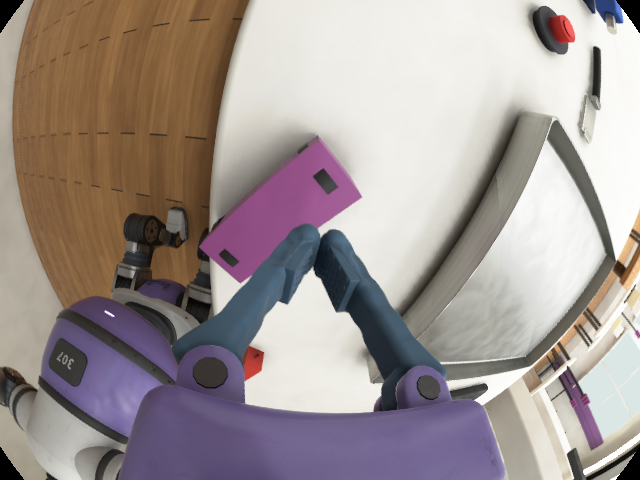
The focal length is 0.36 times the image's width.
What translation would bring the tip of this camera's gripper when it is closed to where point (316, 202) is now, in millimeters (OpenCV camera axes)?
(-1, -32, 37)

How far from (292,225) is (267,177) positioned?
0.174ft

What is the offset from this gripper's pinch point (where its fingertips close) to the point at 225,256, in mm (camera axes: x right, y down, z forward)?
(-83, 11, 59)

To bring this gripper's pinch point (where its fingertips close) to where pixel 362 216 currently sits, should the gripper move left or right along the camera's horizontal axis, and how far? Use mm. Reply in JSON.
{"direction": "right", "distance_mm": 48}

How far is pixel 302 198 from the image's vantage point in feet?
0.562

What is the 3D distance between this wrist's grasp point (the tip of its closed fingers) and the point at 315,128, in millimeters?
123

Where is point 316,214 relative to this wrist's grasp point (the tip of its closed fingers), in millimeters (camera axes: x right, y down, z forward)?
(-1, -24, 43)

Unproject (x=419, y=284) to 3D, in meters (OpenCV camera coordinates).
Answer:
(0.140, 0.063, 0.298)

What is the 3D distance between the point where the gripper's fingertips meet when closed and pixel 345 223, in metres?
0.118

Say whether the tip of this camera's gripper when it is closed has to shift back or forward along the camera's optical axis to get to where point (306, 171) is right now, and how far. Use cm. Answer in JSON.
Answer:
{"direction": "forward", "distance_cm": 2.5}

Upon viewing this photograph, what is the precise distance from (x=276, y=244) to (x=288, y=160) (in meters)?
0.072

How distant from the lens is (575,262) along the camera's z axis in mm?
302

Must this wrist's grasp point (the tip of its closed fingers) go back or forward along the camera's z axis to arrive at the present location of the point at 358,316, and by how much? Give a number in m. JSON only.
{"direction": "back", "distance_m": 0.038}

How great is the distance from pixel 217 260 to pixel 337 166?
135 mm

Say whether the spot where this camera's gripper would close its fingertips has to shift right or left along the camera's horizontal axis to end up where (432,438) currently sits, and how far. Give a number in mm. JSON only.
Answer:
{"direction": "right", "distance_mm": 27}

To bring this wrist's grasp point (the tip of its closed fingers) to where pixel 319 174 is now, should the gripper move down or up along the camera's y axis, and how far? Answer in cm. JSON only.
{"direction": "up", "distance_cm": 5.1}

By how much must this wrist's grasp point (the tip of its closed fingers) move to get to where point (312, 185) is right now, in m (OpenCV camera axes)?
(-0.003, -0.044, 0.031)

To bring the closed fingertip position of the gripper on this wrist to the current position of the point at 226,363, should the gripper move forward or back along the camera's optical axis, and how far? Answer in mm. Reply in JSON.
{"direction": "back", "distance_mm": 85}

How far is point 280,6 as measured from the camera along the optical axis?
13.0 centimetres

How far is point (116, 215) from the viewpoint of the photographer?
3.323ft
